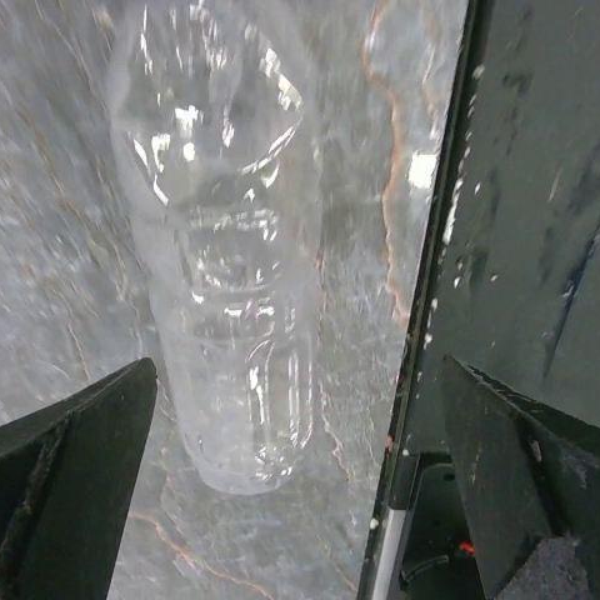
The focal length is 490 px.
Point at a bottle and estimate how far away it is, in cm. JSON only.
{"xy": [210, 100], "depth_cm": 17.8}
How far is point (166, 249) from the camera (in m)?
0.208
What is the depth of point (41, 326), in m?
0.235
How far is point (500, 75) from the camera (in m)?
0.173
